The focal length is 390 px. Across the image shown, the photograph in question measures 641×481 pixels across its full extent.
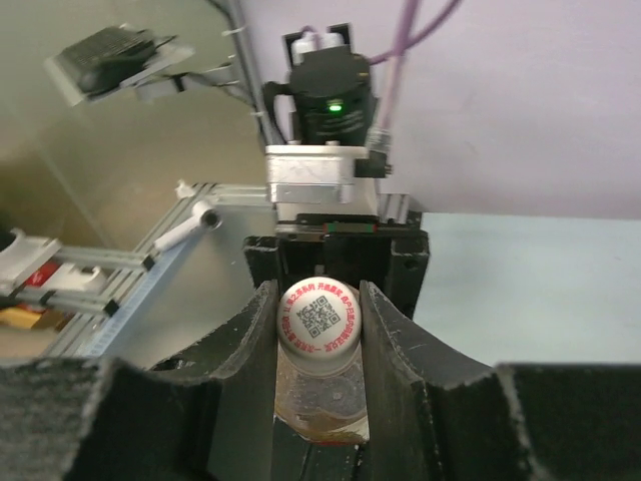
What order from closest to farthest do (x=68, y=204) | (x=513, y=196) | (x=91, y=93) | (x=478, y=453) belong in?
(x=478, y=453), (x=91, y=93), (x=513, y=196), (x=68, y=204)

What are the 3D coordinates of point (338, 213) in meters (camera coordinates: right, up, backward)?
(0.008, 0.018, -0.246)

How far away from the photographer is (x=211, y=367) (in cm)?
7.2

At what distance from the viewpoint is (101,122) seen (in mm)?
1090

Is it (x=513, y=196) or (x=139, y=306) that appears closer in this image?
(x=139, y=306)

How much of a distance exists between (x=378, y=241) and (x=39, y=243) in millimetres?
938

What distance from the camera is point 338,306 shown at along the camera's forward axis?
125 millimetres

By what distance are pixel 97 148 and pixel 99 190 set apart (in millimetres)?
206

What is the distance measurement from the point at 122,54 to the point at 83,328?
0.488 meters

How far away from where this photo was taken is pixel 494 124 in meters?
0.719

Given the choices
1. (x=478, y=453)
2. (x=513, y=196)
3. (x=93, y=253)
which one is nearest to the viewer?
(x=478, y=453)

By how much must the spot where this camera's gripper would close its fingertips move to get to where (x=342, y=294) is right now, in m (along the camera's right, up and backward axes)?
(0.007, 0.000, 0.020)

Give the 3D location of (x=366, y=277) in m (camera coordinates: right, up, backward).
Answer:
(0.027, -0.022, -0.260)

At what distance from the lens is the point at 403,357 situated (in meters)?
0.077

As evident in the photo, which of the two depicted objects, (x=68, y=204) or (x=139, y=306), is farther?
(x=68, y=204)

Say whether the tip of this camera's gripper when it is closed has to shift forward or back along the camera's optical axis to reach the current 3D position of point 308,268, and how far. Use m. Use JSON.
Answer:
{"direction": "forward", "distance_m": 0.116}

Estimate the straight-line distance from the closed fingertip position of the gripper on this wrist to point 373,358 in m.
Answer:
0.074

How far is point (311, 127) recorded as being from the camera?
0.256 metres

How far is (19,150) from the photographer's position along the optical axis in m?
1.361

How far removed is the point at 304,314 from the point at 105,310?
2.394 ft

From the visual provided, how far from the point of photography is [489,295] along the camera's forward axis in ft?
2.086

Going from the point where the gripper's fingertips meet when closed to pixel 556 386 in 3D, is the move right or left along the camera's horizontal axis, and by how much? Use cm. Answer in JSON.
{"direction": "right", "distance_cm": 2.1}

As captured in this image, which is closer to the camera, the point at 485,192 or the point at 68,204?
the point at 485,192

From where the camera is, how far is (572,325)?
0.570m

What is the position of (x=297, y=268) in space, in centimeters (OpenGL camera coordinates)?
(-1.8, -1.7, -26.3)

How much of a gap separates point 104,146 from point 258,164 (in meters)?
0.569

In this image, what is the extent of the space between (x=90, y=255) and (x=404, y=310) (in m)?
0.854
